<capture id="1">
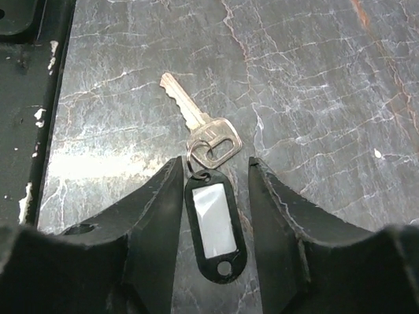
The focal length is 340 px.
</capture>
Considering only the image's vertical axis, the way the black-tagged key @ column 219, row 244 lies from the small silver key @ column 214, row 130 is down.
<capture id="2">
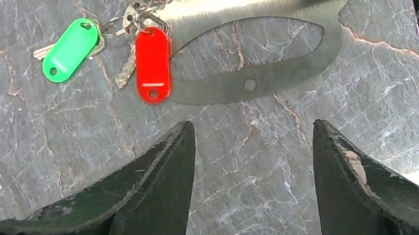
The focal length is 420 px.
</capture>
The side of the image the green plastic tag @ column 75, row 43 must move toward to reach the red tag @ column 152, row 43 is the right.
